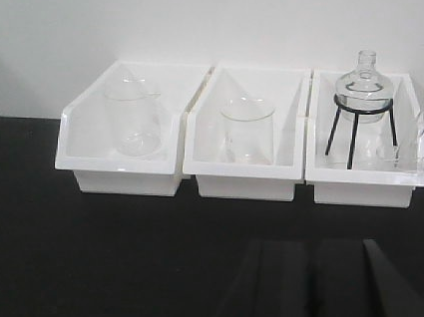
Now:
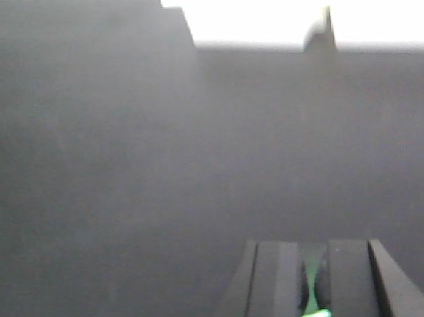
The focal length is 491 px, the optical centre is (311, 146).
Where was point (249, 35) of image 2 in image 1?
[129, 184]
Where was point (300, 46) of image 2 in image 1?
[171, 194]
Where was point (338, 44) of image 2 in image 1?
[202, 192]
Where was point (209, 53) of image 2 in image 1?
[93, 195]
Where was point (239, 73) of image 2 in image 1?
[124, 223]
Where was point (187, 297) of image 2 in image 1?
out of view
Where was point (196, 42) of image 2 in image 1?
[80, 186]
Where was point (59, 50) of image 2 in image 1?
out of view
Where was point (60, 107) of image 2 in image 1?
out of view
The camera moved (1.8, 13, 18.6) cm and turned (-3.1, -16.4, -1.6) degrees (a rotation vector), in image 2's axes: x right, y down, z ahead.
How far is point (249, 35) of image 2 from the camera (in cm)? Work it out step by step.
In image 1: (129, 184)
Lens distortion: small
With the camera's turn undone = (129, 184) rotated by (3.1, 16.4, 1.6) degrees = (277, 153)
Parallax in y = 153 − 35 = 118 px
Pixels from centre = 153 − 146 = 7 px
Depth = (focal length × move down − pixels from centre × move ahead) ÷ parallax = (491 × 13 − 7 × 18.6) ÷ 118 = (6383 − 130.2) ÷ 118 = 6252.8 ÷ 118 = 53.0 cm
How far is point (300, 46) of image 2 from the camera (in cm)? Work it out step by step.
In image 1: (171, 194)
Lens distortion: small
With the camera's turn undone = (171, 194) rotated by (3.1, 16.4, 1.6) degrees = (315, 164)
Parallax in y = 164 − 46 = 118 px
Pixels from centre = 164 − 146 = 18 px
Depth = (focal length × move down − pixels from centre × move ahead) ÷ parallax = (491 × 13 − 18 × 18.6) ÷ 118 = (6383 − 334.8) ÷ 118 = 6048.2 ÷ 118 = 51.3 cm
